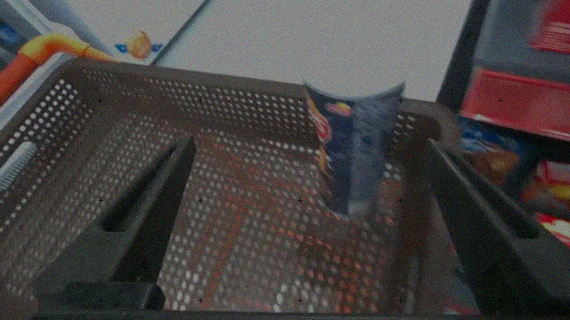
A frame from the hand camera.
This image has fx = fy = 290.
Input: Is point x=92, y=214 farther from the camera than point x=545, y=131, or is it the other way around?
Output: point x=92, y=214
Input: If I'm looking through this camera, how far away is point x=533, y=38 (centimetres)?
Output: 23.9cm
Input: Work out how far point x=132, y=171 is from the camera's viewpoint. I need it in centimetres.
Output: 43.3cm
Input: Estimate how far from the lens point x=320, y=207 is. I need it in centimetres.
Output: 36.3cm
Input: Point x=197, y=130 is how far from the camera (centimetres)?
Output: 44.6cm
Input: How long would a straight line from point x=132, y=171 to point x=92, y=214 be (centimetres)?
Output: 8.0cm
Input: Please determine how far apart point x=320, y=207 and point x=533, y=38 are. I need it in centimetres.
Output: 25.9cm
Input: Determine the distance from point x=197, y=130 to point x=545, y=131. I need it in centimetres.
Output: 40.7cm
